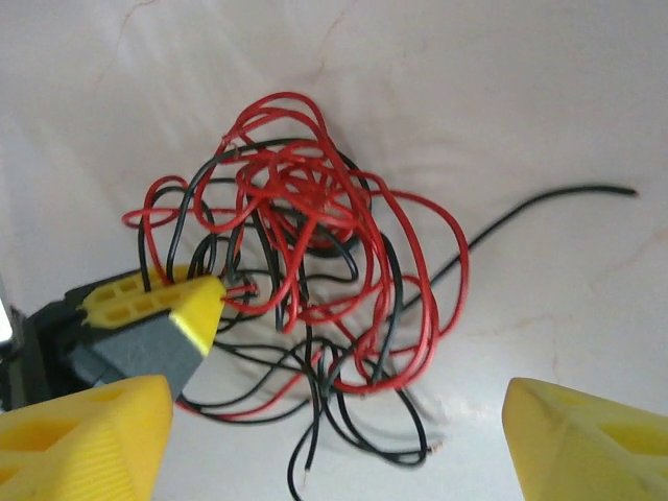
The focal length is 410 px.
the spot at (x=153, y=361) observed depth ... 7.5 inches.
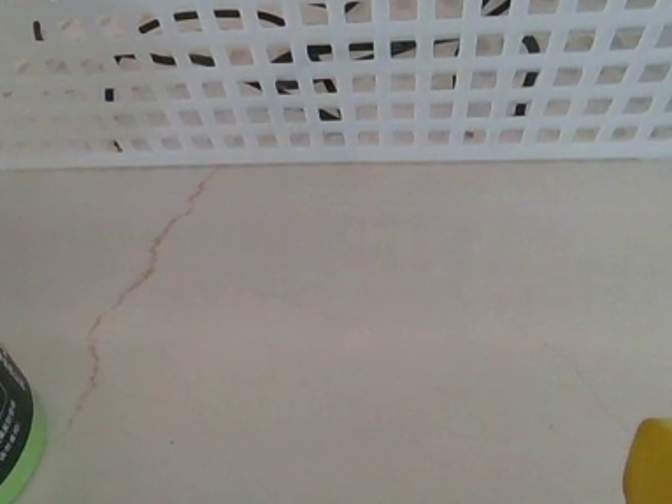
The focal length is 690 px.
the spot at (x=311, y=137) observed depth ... 8.3 inches.
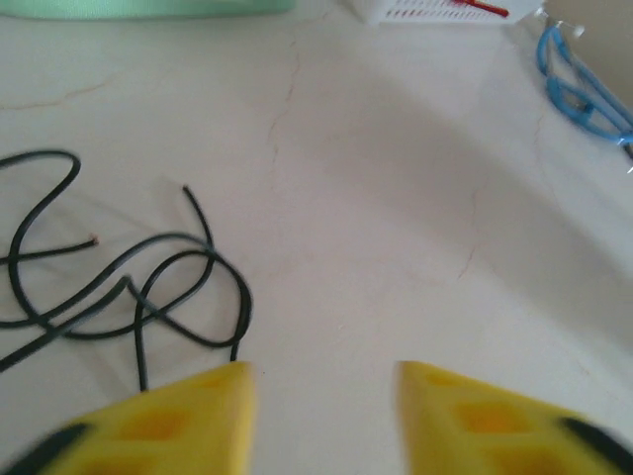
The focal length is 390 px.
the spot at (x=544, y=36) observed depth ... 19.3 inches.
